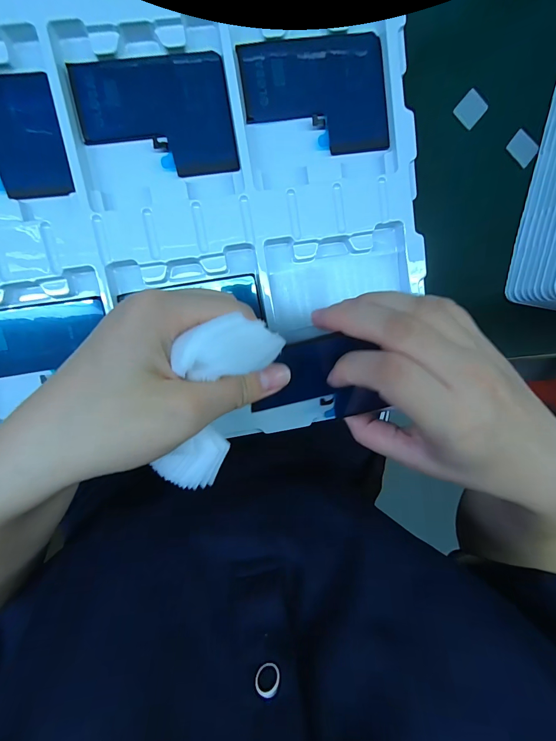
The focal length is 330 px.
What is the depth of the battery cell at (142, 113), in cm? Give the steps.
Edge pixels: (76, 112), (231, 112)
Physical size ≈ 9.4 cm
Apparent size = 231 − 76 = 155 px
Depth = focal length × physical size / apparent size = 330 × 9.4 / 155 = 20.0 cm
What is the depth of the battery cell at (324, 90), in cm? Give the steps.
Edge pixels: (242, 95), (386, 96)
Physical size ≈ 9.1 cm
Apparent size = √((386 − 242)² + (96 − 95)²) = 144 px
Depth = focal length × physical size / apparent size = 330 × 9.1 / 144 = 20.9 cm
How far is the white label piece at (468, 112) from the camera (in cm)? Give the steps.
Edge pixels: (481, 96), (458, 121)
Physical size ≈ 2.7 cm
Apparent size = √((481 − 458)² + (121 − 96)²) = 34 px
Depth = focal length × physical size / apparent size = 330 × 2.7 / 34 = 26.2 cm
